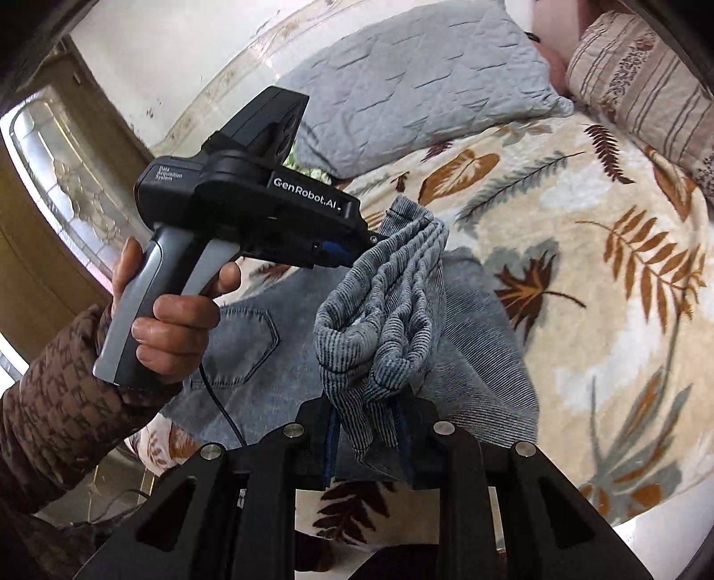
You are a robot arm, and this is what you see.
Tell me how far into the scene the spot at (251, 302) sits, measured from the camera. 34.6 cm.
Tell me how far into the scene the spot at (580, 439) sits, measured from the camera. 11.1 cm.
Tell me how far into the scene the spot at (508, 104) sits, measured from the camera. 37.7 cm.
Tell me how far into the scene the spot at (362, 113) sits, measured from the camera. 48.0 cm.
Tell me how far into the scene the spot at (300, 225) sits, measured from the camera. 12.9 cm.
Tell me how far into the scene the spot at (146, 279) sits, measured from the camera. 11.9 cm.
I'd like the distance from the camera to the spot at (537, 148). 32.3 cm.
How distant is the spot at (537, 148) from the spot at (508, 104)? 15.7 cm.
